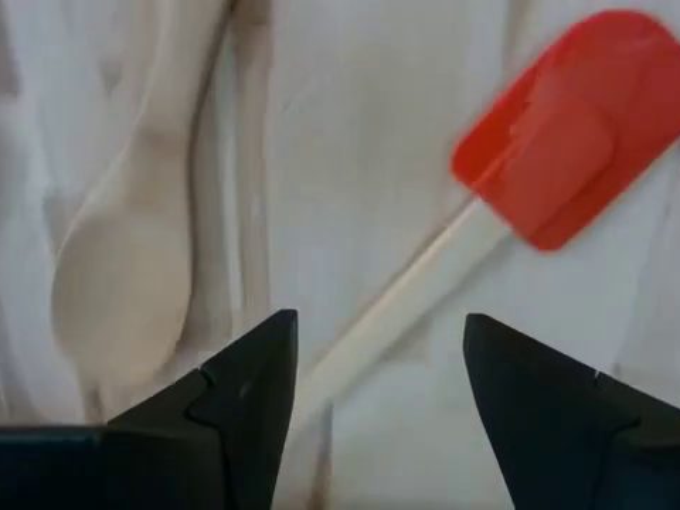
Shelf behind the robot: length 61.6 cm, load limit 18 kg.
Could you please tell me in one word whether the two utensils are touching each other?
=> No
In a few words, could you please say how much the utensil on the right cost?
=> Sorry, I can't tell.
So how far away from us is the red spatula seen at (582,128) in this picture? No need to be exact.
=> Roughly 172 mm.
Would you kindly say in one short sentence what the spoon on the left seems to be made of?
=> It seems to be made of wood.
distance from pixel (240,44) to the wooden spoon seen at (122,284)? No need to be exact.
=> Roughly 120 mm.
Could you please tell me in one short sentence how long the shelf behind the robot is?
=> The shelf behind the robot is 61.6 cm long.
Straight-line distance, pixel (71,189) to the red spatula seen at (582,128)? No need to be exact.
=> Roughly 211 mm.
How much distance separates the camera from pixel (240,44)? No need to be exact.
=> Roughly 178 mm.
